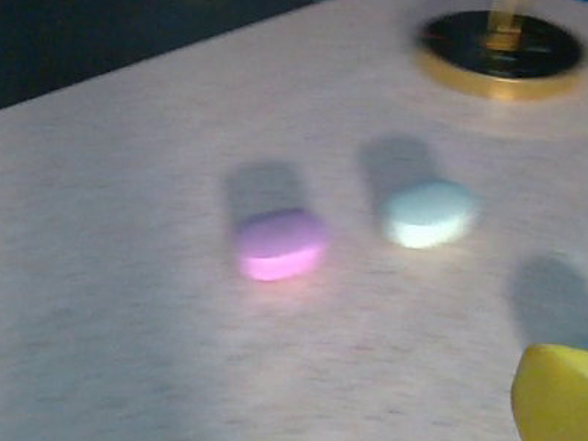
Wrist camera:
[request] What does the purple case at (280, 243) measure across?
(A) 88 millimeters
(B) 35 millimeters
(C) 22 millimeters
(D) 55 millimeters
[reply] (D)
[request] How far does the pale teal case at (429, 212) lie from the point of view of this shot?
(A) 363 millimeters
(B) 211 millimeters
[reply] (A)
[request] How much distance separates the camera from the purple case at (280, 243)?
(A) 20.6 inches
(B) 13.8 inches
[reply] (B)
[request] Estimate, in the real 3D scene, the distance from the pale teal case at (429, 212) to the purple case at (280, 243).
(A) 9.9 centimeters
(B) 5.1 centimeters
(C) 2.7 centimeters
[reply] (A)
